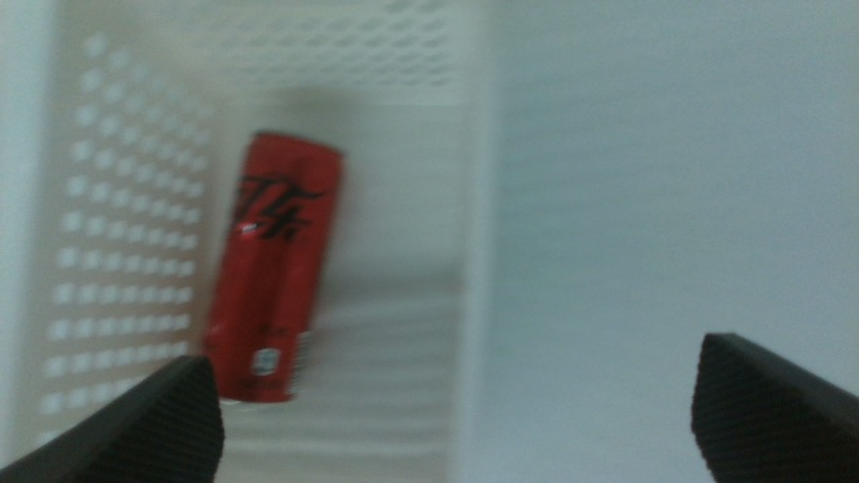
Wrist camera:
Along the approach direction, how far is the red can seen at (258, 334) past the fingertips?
approx. 165mm

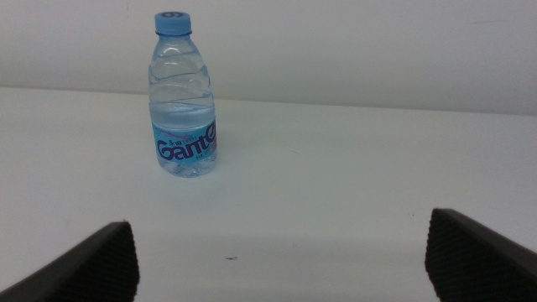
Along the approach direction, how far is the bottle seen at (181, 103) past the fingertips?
approx. 260mm

